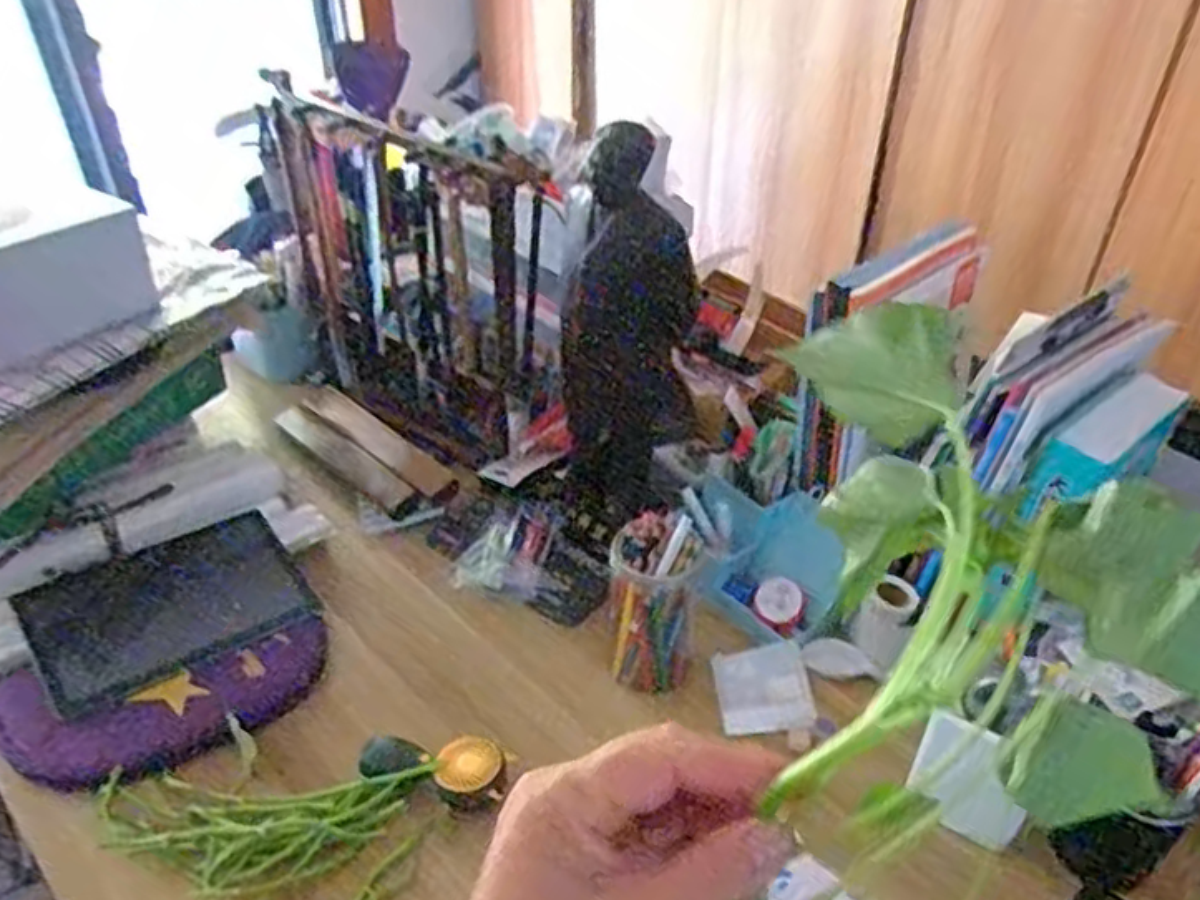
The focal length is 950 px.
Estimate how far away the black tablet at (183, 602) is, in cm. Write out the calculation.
Edge pixels: (33, 666), (290, 555)
True size ≈ 27.1 cm
Size in pixels = √((290 − 33)² + (666 − 555)²) = 280 px
Depth = focal length × true size ÷ size in pixels = 950 × 27.1 ÷ 280 = 91.9 cm
